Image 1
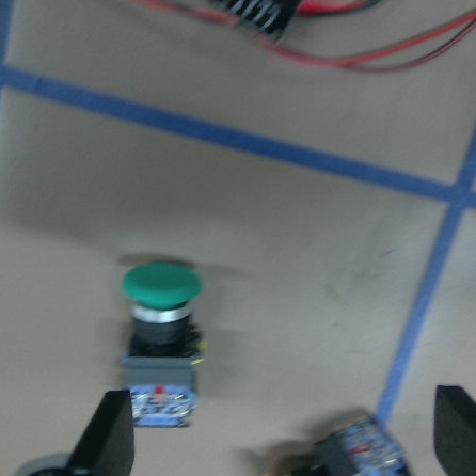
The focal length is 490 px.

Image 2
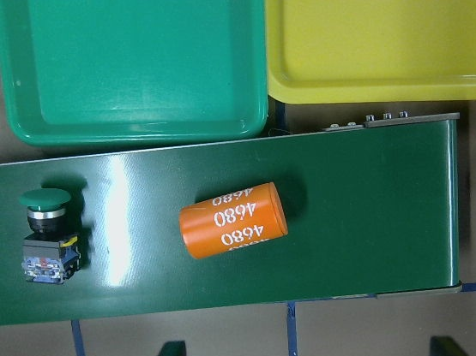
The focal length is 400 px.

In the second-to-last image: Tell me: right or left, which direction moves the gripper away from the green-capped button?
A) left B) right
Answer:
B)
